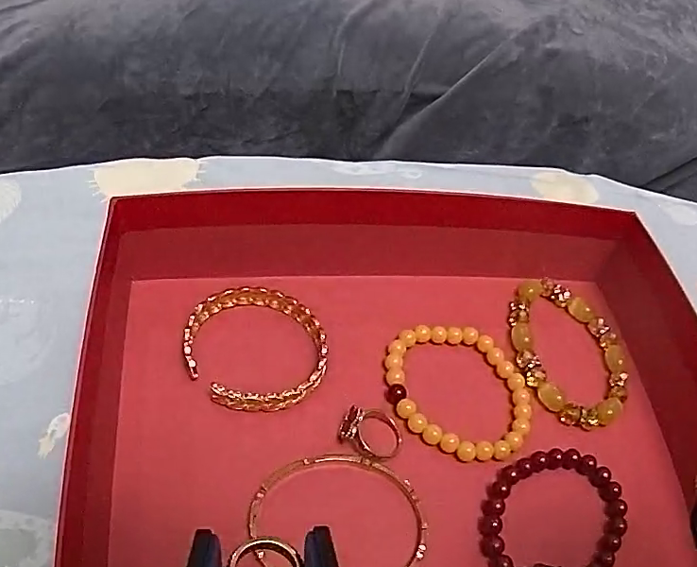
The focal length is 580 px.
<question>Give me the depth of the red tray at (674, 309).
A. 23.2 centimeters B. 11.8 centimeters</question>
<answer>A. 23.2 centimeters</answer>
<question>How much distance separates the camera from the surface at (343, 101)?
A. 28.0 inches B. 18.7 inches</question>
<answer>A. 28.0 inches</answer>
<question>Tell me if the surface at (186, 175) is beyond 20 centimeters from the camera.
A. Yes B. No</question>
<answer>A. Yes</answer>
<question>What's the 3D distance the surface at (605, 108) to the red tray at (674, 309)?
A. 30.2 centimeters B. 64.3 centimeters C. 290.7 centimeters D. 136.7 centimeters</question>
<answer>B. 64.3 centimeters</answer>
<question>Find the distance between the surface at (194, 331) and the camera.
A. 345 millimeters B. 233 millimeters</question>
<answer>B. 233 millimeters</answer>
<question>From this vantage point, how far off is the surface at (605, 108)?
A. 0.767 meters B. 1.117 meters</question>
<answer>A. 0.767 meters</answer>
